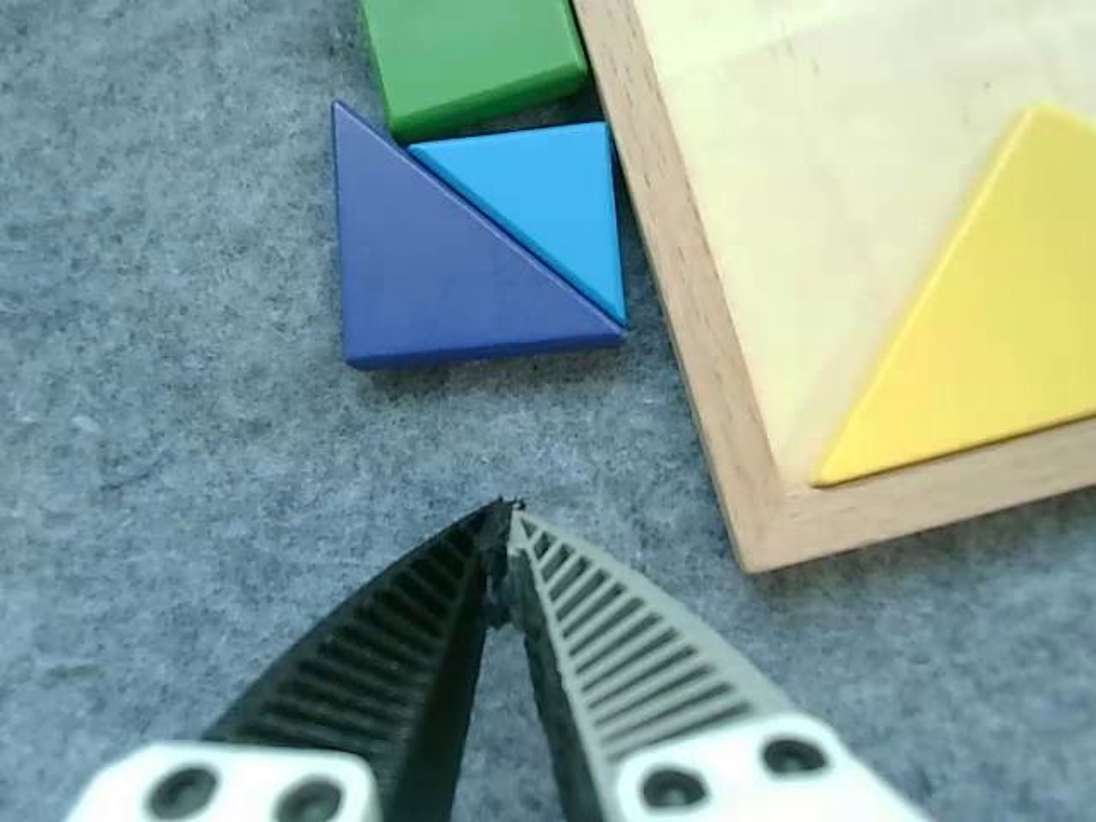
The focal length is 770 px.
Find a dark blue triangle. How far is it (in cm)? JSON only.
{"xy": [428, 283], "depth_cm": 12.7}
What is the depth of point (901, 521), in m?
0.117
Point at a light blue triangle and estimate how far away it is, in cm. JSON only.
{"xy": [538, 187], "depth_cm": 12.6}
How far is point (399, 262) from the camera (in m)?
0.128
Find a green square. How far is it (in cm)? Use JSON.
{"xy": [473, 52], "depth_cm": 13.0}
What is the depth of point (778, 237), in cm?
12.8
